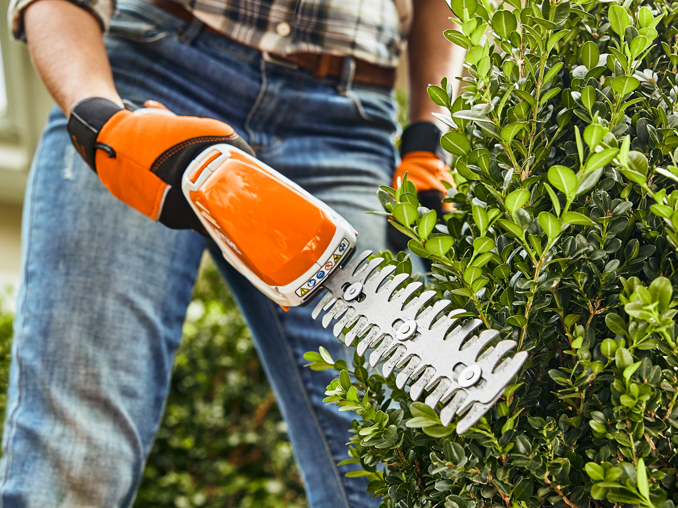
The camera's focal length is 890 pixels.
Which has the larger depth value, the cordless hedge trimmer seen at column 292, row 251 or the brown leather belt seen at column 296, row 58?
The brown leather belt.
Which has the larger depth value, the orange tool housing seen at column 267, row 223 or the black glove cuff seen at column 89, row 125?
The black glove cuff.
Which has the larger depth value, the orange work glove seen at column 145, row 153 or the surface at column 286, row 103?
The surface at column 286, row 103.
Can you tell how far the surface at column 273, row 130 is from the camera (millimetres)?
Roughly 985 millimetres.
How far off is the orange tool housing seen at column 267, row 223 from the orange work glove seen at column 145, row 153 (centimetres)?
Roughly 15.5 centimetres in a straight line.
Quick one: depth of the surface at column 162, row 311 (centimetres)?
Approximately 89.2 centimetres.
